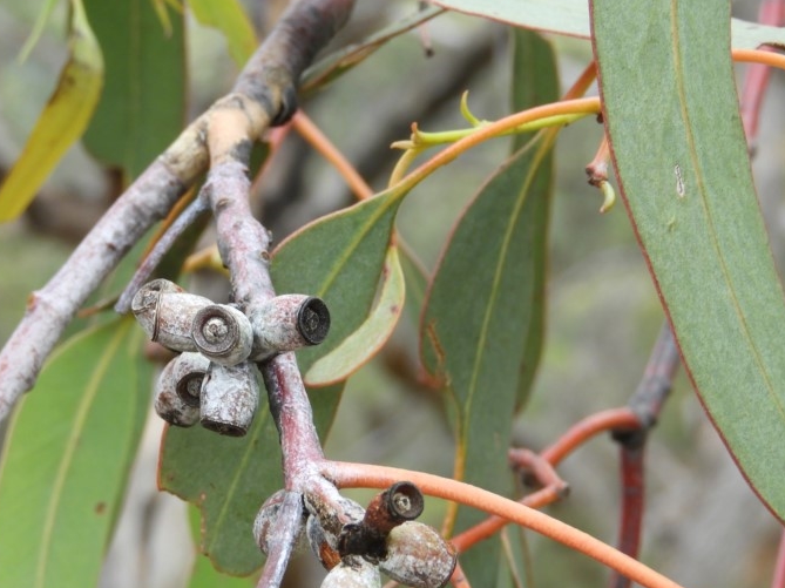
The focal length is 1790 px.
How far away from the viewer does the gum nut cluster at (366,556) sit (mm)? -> 192
